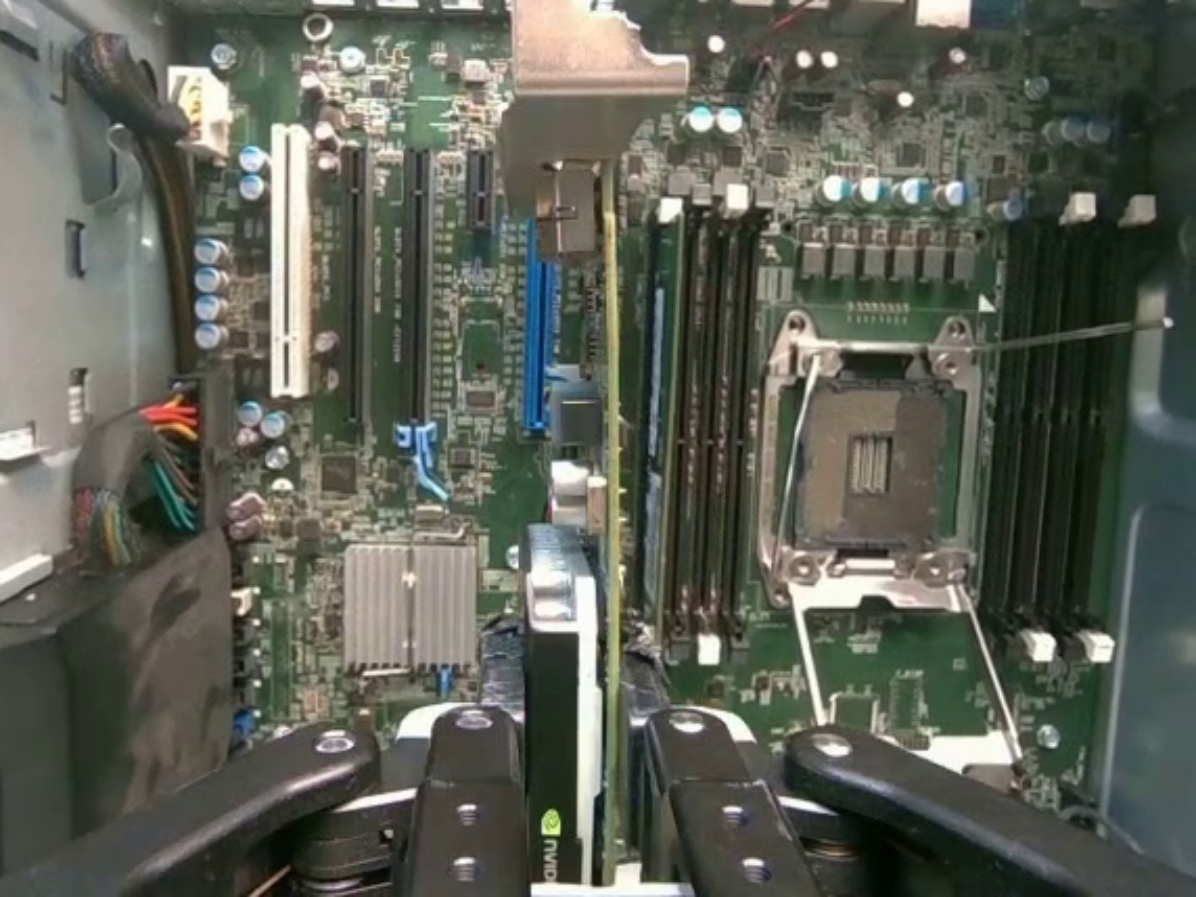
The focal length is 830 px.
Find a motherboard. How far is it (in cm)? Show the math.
Location: (891, 197)
Endpoints: (235, 387), (1119, 387)
Apparent size = 1119 - 235 = 884 px
True size ≈ 30.4 cm
Distance from the camera = focal length * true size / apparent size = 830 * 30.4 / 884 = 28.5 cm
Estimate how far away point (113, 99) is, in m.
0.207
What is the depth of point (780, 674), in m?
0.291
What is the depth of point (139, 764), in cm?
19.9
